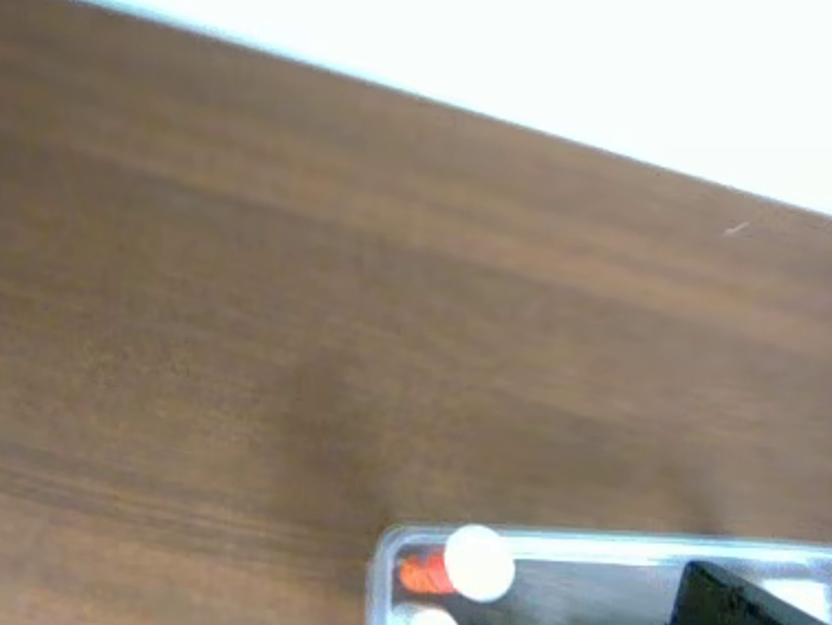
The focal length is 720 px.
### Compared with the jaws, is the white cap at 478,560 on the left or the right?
Right!

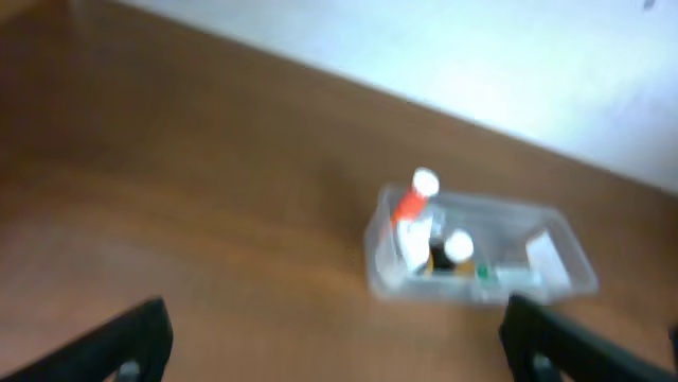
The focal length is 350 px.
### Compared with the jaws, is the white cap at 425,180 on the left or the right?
Right!

